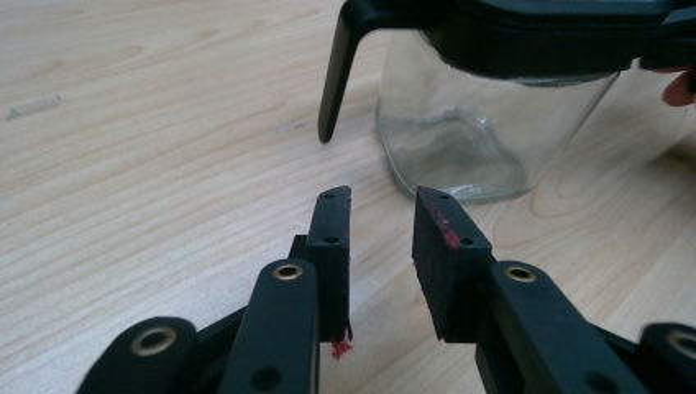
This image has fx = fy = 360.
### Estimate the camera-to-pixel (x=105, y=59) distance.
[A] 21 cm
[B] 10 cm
A

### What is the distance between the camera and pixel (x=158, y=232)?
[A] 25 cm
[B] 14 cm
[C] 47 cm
B

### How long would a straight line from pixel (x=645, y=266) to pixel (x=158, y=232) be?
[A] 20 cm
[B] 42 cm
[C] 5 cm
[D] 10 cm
A

